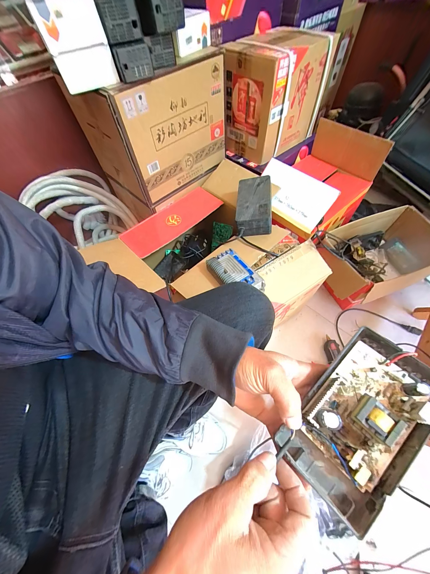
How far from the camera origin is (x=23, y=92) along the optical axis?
659mm

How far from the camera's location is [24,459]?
25.3 cm

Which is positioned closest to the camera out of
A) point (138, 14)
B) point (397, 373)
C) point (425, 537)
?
point (397, 373)

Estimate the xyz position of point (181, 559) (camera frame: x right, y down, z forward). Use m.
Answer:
(-0.024, 0.195, 0.154)

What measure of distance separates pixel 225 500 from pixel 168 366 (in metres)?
0.132

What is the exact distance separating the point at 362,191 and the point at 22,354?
3.295ft

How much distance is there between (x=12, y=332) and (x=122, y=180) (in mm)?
718

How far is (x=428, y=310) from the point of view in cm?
76.2

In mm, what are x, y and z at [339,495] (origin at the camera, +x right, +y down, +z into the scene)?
(122, 204, 210)

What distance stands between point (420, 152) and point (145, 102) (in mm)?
1007

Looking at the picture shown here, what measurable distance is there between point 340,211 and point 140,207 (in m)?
0.766

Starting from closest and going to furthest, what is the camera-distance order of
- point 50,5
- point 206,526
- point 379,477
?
point 206,526, point 379,477, point 50,5

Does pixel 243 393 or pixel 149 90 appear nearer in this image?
pixel 243 393

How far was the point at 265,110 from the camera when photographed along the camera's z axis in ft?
2.170

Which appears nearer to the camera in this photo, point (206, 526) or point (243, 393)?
point (206, 526)

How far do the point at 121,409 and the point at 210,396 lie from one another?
8.75 inches

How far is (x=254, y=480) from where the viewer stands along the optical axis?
0.597 feet

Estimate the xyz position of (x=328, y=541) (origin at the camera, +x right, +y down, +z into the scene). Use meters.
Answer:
(0.266, 0.595, 0.501)

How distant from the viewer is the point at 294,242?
2.053 ft

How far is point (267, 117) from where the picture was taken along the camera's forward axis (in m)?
0.679

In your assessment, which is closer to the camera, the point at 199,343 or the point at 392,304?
the point at 199,343

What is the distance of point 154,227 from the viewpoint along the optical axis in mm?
737

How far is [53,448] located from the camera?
0.904 feet
